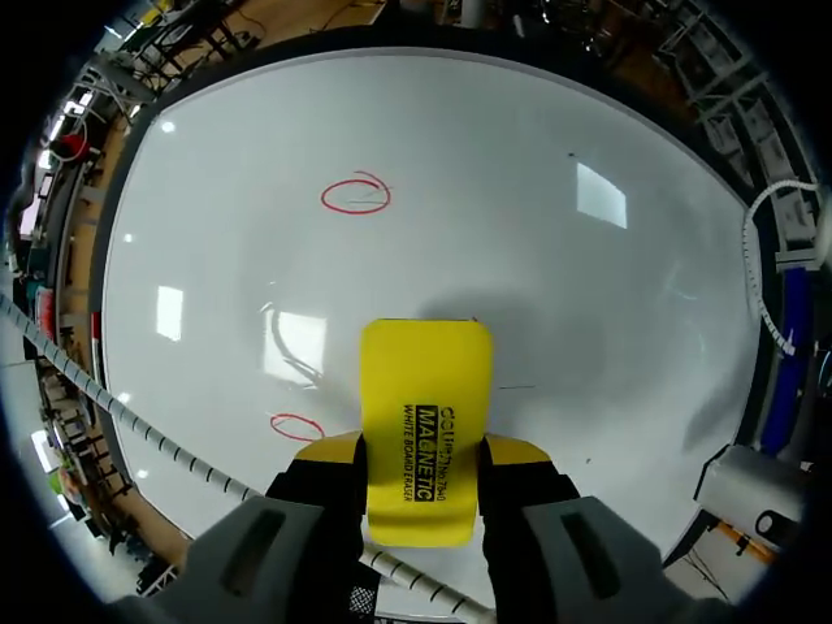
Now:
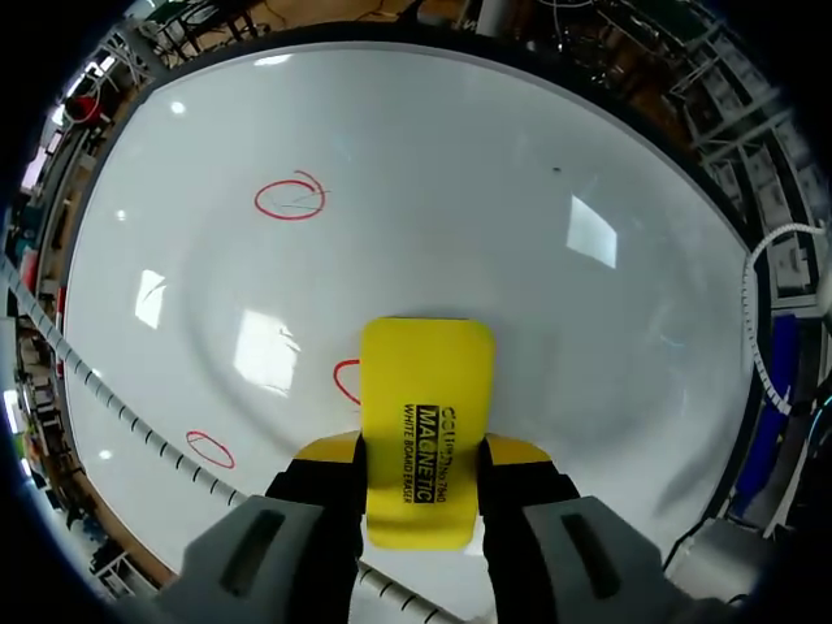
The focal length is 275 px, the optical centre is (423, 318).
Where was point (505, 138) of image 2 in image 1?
[523, 129]
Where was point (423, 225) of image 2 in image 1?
[474, 207]
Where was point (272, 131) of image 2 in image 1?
[320, 139]
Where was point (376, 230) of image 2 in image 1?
[438, 215]
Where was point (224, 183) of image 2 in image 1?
[283, 189]
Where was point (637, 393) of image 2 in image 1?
[655, 325]
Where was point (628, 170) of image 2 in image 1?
[625, 142]
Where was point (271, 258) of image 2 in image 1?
[350, 246]
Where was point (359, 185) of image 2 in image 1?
[416, 179]
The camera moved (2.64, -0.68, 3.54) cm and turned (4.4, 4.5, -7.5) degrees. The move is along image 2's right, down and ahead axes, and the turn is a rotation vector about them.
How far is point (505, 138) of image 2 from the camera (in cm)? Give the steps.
In image 1: (523, 129)
Lens distortion: too large to triangulate
Depth by eye ≈ 13.0 cm
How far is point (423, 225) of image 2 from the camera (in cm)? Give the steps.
In image 1: (474, 207)
Lens distortion: too large to triangulate
Depth by eye ≈ 12.6 cm
